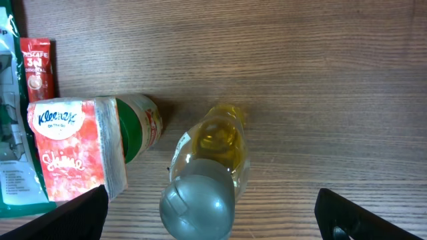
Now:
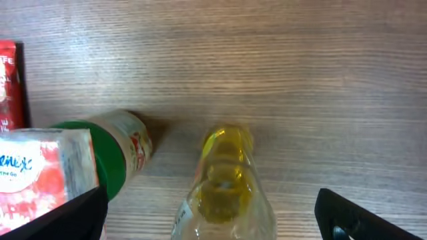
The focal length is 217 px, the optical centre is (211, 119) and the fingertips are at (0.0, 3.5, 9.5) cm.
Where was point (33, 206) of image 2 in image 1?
[76, 149]
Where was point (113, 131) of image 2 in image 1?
[131, 104]
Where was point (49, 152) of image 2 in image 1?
[88, 108]
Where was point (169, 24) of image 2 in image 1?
[176, 19]
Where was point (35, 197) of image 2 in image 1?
[78, 142]
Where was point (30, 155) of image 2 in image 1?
[74, 110]
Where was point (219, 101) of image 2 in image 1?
[219, 83]
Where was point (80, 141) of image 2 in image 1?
[109, 104]
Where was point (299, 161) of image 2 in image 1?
[290, 133]
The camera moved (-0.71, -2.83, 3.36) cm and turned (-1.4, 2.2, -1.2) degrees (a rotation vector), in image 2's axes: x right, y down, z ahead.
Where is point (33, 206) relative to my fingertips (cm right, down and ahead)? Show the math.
Same point in image 1: (76, 149)
Lens distortion: small
With the camera's turn undone = (76, 149) rotated by (1.4, -2.2, 1.2) degrees = (64, 141)
Disparity in y = 141 - 206 = -65 px
Pixels from centre = 141 - 119 = 22 px
Depth = (focal length * move down - pixels from centre * move ahead) / disparity = (217 * (-2.83) - 22 * 3.36) / (-65) = (-614.11 - 73.92) / (-65) = -688.03 / (-65) = 10.6 cm
Right of the camera = (x - centre x) * depth / focal length = (33 - 211) * 10.6 / 217 = -8.7 cm
Down from the camera = (y - centre y) * depth / focal length = (206 - 119) * 10.6 / 217 = 4.2 cm
From the fingertips = (right, down, depth) - fingertips = (-8.7, 4.2, 10.6) - (0.0, 3.5, 9.5) = (-8.7, 0.7, 1.1) cm
Between the fingers? no
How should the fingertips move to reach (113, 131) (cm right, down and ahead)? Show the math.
Same point in image 1: (131, 104)
Lens distortion: small
With the camera's turn undone = (131, 104) rotated by (1.4, -2.2, 1.2) degrees = (122, 97)
Disparity in y = 97 - 131 = -34 px
Pixels from centre = 97 - 119 = -22 px
Depth = (focal length * move down - pixels from centre * move ahead) / disparity = (217 * (-2.83) - (-22) * 3.36) / (-34) = (-614.11 - (-73.92)) / (-34) = -540.19 / (-34) = 15.9 cm
Right of the camera = (x - centre x) * depth / focal length = (113 - 211) * 15.9 / 217 = -7.2 cm
Down from the camera = (y - centre y) * depth / focal length = (131 - 119) * 15.9 / 217 = 0.9 cm
From the fingertips = (right, down, depth) - fingertips = (-7.2, 0.9, 15.9) - (0.0, 3.5, 9.5) = (-7.2, -2.6, 6.4) cm
Between the fingers? no
